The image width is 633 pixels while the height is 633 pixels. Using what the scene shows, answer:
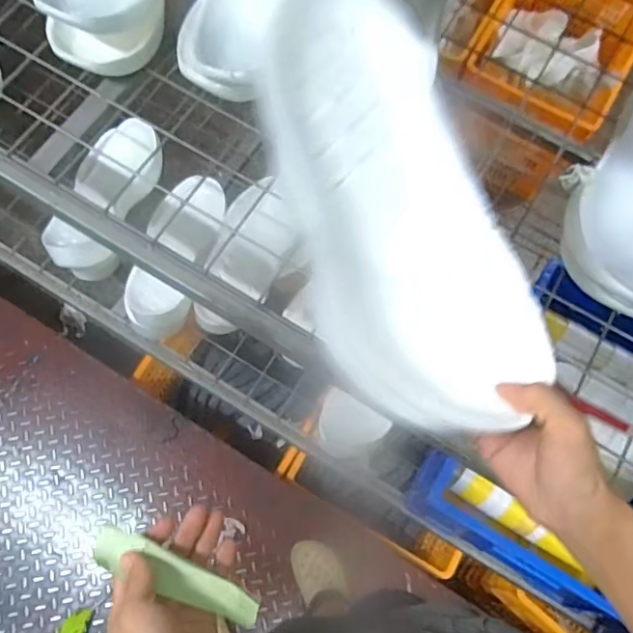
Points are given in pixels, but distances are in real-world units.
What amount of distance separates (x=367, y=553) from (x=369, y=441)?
1.388 feet

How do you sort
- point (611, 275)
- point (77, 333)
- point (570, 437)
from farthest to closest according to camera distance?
point (77, 333)
point (611, 275)
point (570, 437)

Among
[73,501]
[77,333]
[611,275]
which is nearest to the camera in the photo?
[611,275]

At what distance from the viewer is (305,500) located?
1256 mm

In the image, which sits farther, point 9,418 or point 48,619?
point 9,418

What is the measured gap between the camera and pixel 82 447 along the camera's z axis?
1.220 meters

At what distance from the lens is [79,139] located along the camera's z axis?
642 mm

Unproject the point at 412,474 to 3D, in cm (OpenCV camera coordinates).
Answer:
(15.6, 26.4, 94.2)

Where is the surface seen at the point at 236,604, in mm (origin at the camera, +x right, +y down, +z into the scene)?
(-58, 208, 388)

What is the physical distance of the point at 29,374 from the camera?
1255mm

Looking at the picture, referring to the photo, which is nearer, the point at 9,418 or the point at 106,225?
the point at 106,225

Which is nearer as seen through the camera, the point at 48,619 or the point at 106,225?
the point at 106,225

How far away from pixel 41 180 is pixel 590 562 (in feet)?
2.003

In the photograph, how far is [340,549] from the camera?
1236 millimetres

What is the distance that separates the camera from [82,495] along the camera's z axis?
3.892ft

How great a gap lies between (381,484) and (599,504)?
2.032 feet

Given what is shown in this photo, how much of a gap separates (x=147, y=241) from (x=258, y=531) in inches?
32.58

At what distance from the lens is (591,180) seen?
609mm

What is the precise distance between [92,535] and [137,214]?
2.280 feet

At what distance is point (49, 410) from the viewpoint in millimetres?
1232

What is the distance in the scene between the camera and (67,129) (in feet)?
2.084

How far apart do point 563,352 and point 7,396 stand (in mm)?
1150

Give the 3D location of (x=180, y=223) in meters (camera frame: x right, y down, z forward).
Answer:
(-0.236, -0.157, 0.971)
